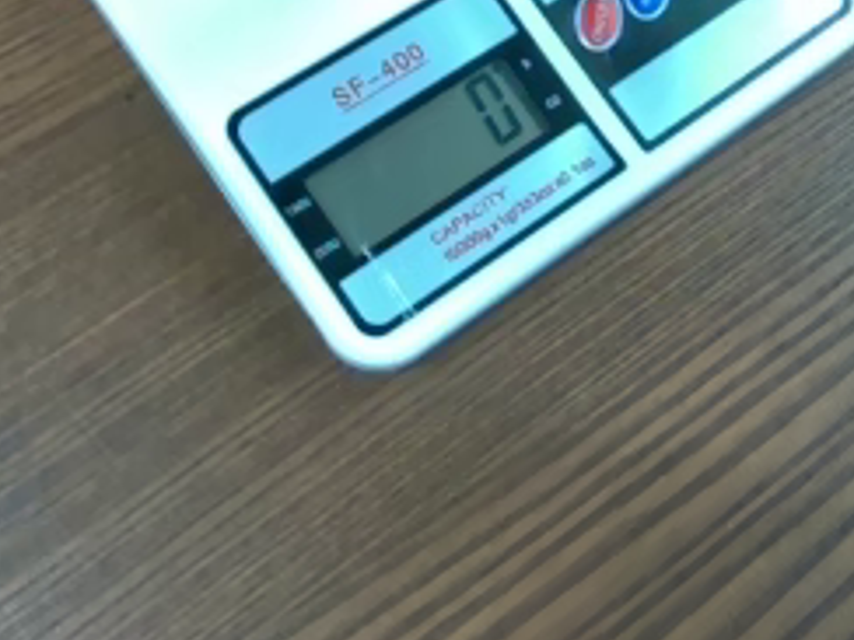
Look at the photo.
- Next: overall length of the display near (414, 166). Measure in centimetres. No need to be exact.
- 5 cm
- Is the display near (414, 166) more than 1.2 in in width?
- nope
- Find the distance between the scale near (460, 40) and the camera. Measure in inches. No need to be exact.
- 10 in
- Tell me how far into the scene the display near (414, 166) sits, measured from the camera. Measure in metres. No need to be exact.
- 0.24 m
